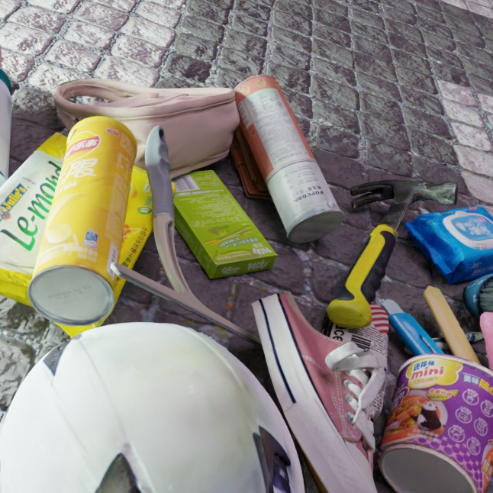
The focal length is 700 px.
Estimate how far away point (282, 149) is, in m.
0.836
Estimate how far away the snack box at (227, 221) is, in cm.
81.4
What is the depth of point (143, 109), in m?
0.847
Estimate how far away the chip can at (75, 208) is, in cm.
63.0
